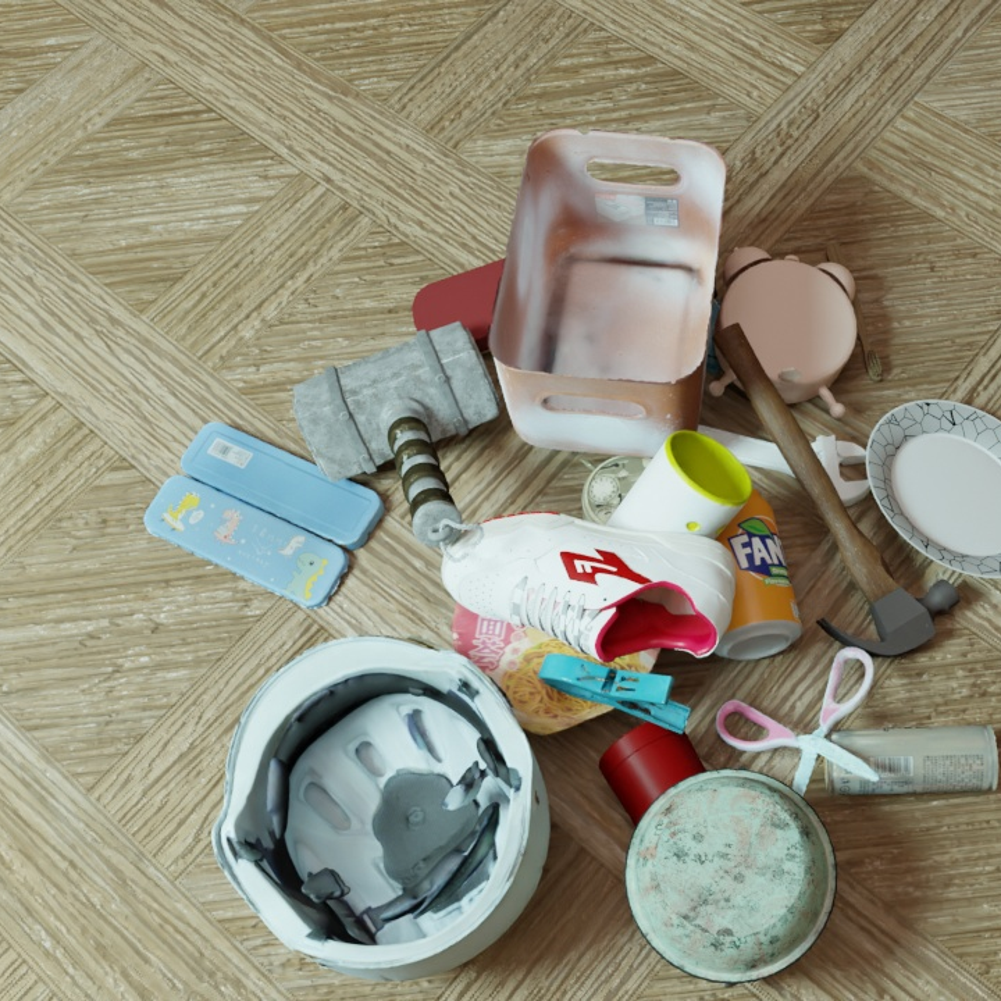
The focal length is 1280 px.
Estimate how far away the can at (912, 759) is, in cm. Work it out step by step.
Edges: (824, 766), (999, 758)
Physical size: about 14.2 cm
Size in the image = sqrt((999 - 824)^2 + (766 - 758)^2) = 175 px
Distance = focal length * physical size / size in the image = 1280 * 14.2 / 175 = 103.9 cm
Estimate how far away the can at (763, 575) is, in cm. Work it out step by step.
Edges: (757, 489), (754, 659)
Physical size: about 14.7 cm
Size in the image = sqrt((757 - 754)^2 + (659 - 489)^2) = 170 px
Distance = focal length * physical size / size in the image = 1280 * 14.7 / 170 = 110.7 cm
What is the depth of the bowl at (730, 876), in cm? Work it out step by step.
Edges: (730, 769), (730, 982)
Physical size: about 15.5 cm
Size in the image = 982 - 769 = 213 px
Distance = focal length * physical size / size in the image = 1280 * 15.5 / 213 = 93.1 cm
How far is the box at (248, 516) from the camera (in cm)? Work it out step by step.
Edges: (166, 480), (348, 566)
Physical size: about 18.8 cm
Size in the image = sqrt((348 - 166)^2 + (566 - 480)^2) = 201 px
Distance = focal length * physical size / size in the image = 1280 * 18.8 / 201 = 119.7 cm
